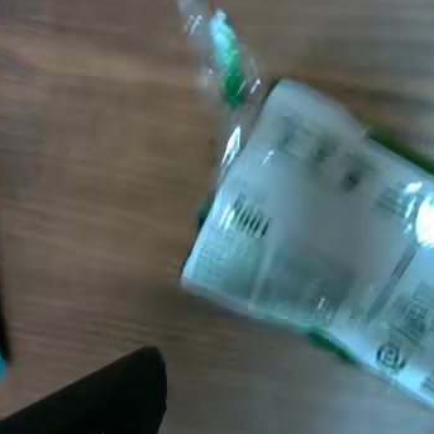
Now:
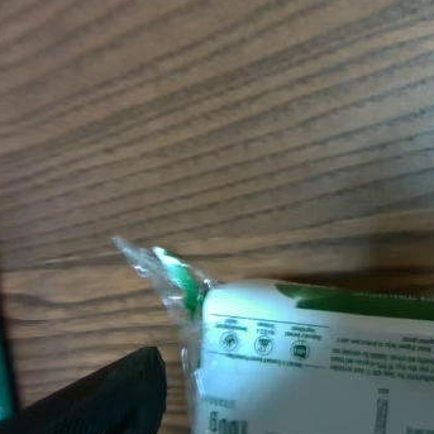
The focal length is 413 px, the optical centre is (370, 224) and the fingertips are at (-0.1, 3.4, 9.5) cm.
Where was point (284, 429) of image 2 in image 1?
[307, 239]
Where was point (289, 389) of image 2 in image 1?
[326, 207]
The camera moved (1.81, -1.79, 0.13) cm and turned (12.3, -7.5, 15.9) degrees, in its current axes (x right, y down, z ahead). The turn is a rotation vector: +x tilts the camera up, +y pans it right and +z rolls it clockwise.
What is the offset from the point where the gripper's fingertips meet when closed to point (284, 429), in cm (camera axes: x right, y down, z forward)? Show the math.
Match in image 1: (307, 239)
Lens distortion: small
With the camera's turn undone = (307, 239) rotated by (-12.3, 7.5, -15.9) degrees = (379, 338)
Disparity in x = 379 - 284 = 95 px
Pixels from centre = 379 - 370 = 9 px
Depth = (focal length * move right - pixels from centre * move ahead) / disparity = (413 * 1.81 - 9 * 0.13) / 95 = (747.53 - 1.17) / 95 = 746.36 / 95 = 7.9 cm
Right of the camera = (x - centre x) * depth / focal length = (284 - 370) * 7.9 / 413 = -1.6 cm
Down from the camera = (y - centre y) * depth / focal length = (429 - 224) * 7.9 / 413 = 3.9 cm
From the fingertips = (right, down, depth) - fingertips = (-1.6, 3.9, 7.9) - (-0.1, 3.4, 9.5) = (-1.5, 0.5, -1.6) cm
Between the fingers? yes
